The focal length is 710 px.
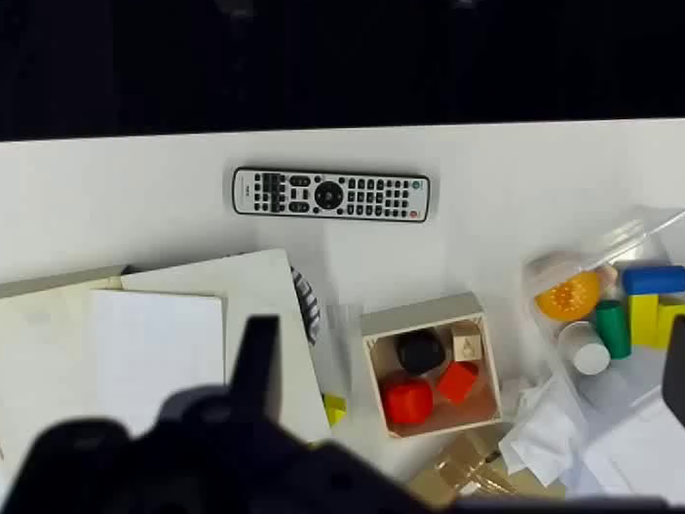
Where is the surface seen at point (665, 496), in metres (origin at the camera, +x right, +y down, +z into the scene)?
(0.347, 0.258, 0.768)

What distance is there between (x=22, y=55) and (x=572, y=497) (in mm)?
1323

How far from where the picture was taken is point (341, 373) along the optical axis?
0.811 metres

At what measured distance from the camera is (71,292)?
2.455ft

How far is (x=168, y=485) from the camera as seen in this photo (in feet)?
0.365

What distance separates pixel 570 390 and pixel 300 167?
1.265 feet

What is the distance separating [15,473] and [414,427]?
45.6cm

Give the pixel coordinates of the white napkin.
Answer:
(544,440)

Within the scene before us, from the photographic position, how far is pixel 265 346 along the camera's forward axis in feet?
0.456

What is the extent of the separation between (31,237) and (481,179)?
1.555 feet

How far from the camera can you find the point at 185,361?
2.539ft

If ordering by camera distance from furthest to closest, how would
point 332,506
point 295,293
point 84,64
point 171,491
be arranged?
1. point 84,64
2. point 295,293
3. point 171,491
4. point 332,506

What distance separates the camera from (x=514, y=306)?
79.0 cm

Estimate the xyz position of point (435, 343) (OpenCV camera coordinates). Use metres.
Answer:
(0.099, 0.093, 0.768)

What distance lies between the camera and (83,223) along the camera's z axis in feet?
2.445

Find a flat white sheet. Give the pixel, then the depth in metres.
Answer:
[158,359], 0.773 metres

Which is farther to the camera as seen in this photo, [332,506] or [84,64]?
[84,64]

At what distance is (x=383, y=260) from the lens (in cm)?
77.2

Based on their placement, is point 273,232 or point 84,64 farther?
point 84,64
